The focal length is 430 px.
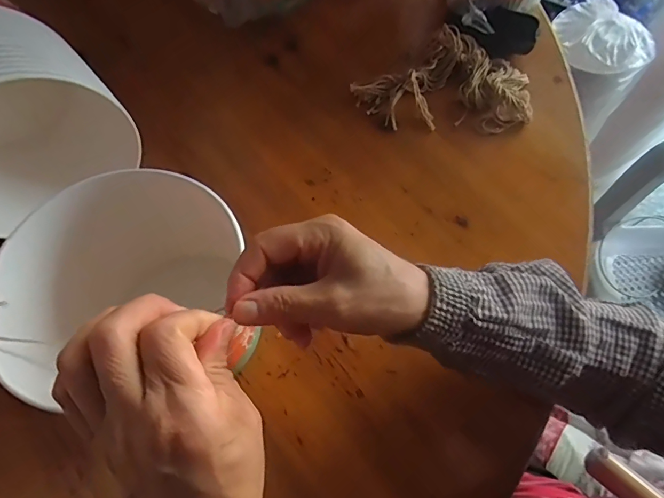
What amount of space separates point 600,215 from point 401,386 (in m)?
0.62

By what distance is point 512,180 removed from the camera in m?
0.44

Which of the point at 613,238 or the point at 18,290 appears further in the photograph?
the point at 613,238

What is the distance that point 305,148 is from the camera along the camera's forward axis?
474mm

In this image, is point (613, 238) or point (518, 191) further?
point (613, 238)

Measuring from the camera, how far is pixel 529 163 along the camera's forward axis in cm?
44.7

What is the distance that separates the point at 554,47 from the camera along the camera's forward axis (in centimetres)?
49.1

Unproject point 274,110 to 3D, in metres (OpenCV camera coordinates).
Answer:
(-0.066, -0.160, 0.497)

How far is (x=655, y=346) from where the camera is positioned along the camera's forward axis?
285 mm

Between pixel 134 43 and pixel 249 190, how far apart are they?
0.868ft

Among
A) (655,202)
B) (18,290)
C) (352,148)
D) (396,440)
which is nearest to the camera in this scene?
(18,290)

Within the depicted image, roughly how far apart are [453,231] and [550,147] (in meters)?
0.15

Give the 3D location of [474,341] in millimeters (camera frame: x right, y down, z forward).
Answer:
(89, 58, 260)

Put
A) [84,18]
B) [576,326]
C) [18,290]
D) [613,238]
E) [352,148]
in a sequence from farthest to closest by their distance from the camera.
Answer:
[613,238] → [84,18] → [352,148] → [18,290] → [576,326]

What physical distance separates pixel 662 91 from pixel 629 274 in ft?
1.30

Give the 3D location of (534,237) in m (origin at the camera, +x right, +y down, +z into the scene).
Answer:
(0.203, -0.011, 0.414)

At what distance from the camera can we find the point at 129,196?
14.98 inches

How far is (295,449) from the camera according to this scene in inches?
14.13

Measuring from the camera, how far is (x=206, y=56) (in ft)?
1.74

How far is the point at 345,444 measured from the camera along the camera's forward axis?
36.0 cm

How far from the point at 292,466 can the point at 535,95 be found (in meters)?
0.46

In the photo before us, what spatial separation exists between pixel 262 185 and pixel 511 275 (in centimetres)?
28.3

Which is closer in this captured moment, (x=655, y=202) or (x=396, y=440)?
(x=396, y=440)
